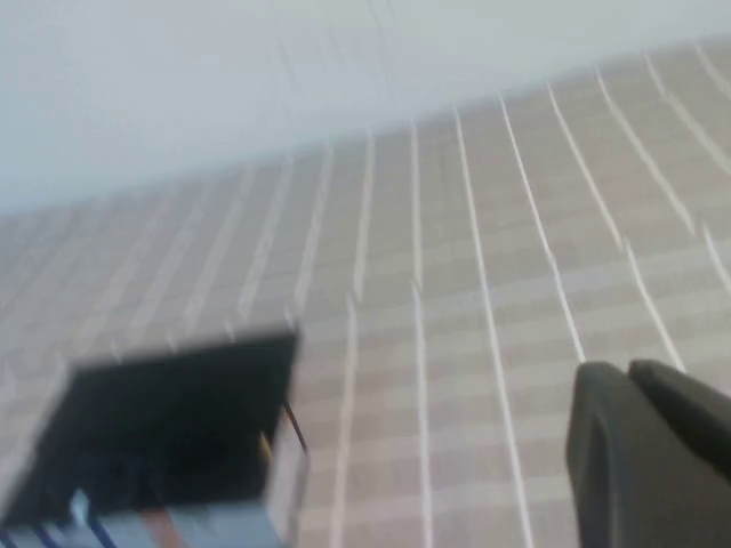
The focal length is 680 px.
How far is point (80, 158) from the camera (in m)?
0.880
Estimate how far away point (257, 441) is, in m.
0.380
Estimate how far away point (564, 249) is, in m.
0.531
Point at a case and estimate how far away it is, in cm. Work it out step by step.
Position in the image: (173, 424)
Edges: (38, 438), (303, 438)
Size in the image = 303 - 38 = 265 px
True size: about 16.8 cm
Depth = focal length * true size / size in the image = 680 * 16.8 / 265 = 43.1 cm
